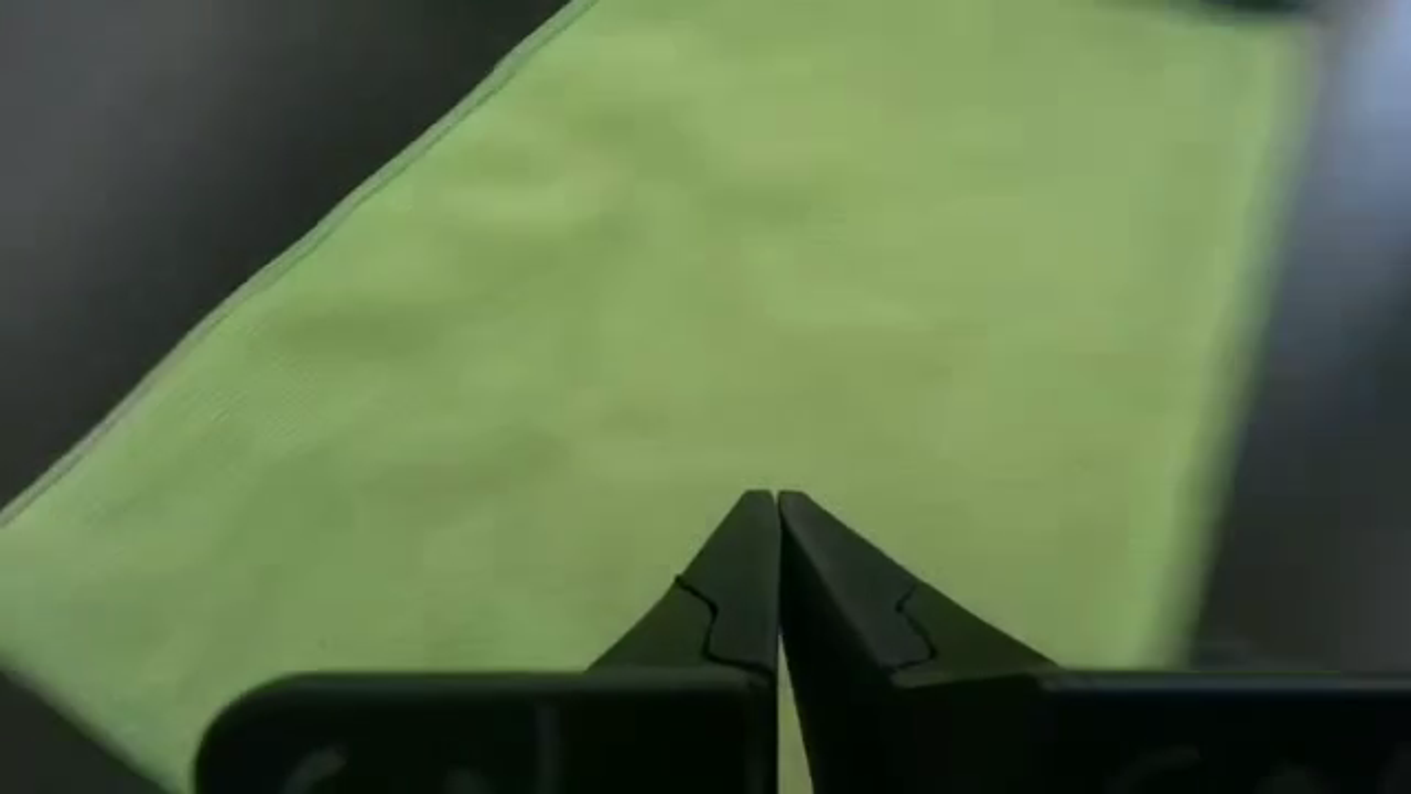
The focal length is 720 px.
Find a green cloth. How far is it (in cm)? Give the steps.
Pixel: (825, 245)
Endpoints: (98, 430), (1262, 281)
Size in pixels = √((1262 − 98)² + (430 − 281)²) = 1173 px
Real size ≈ 27.4 cm
Distance from the camera = focal length × real size ÷ size in pixels = 720 × 27.4 ÷ 1173 = 16.8 cm
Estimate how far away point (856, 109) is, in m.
0.20
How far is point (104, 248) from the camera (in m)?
0.16
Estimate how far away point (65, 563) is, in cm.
13.0
